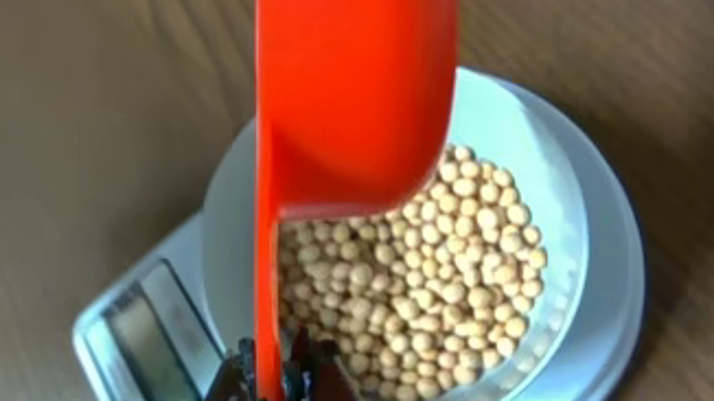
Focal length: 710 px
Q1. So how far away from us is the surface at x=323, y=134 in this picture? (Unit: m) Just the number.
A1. 0.09

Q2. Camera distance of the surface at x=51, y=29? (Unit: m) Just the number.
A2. 0.39

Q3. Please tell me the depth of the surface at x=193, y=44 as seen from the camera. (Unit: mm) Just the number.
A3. 357

